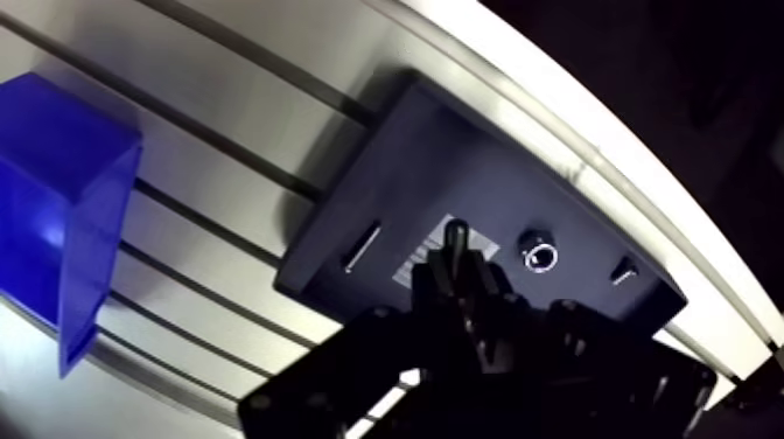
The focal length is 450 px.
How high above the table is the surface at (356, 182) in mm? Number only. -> 32
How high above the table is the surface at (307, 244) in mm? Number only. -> 31
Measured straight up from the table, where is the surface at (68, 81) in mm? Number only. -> 0
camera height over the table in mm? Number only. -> 201
